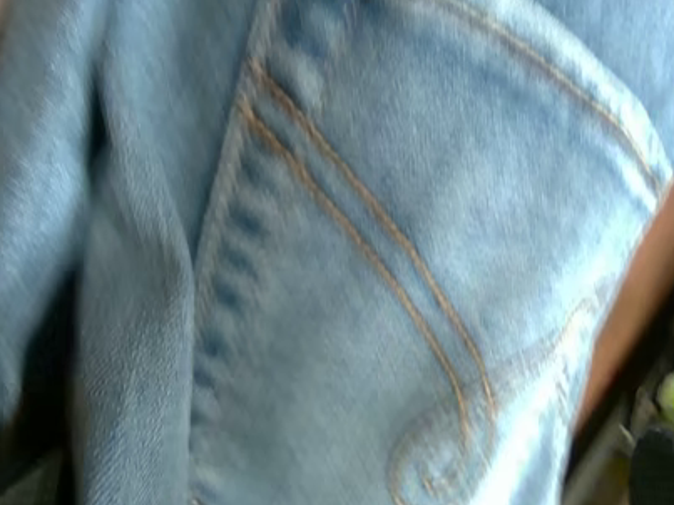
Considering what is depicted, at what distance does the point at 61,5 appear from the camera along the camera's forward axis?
0.268 feet

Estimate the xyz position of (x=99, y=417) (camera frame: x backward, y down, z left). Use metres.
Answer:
(-0.084, 0.025, 0.035)

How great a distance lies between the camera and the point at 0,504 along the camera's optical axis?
0.228 feet

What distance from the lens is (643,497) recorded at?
0.288 feet

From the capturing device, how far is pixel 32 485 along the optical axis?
7.5cm

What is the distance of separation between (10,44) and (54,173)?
1.9cm

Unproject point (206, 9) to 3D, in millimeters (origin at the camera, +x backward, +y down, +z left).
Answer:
(-96, -42, 22)

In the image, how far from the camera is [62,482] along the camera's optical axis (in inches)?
3.25

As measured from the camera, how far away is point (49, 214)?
0.283 feet

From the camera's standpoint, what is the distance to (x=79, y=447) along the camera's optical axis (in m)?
0.085

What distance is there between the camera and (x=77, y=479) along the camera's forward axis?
8.4cm

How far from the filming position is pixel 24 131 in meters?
0.083

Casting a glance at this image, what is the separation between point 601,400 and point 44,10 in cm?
45.2

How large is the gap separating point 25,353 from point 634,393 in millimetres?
478

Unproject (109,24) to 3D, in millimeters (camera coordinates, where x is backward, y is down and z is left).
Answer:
(-87, -35, 35)
